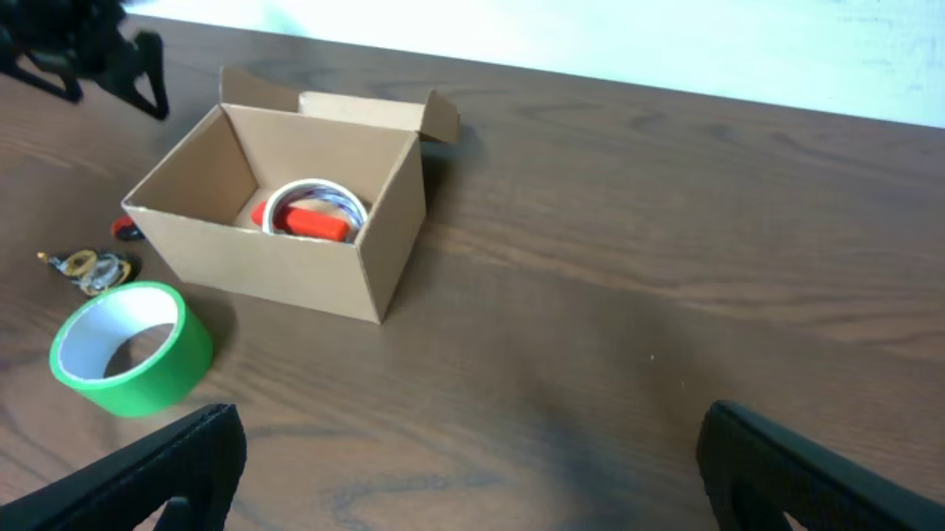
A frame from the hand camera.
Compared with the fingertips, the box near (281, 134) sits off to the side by eighteen centimetres left.
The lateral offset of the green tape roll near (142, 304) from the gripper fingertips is twenty-six centimetres left.
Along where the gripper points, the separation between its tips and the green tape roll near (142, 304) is twenty-six centimetres.
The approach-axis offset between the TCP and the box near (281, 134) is thirty-eight centimetres.
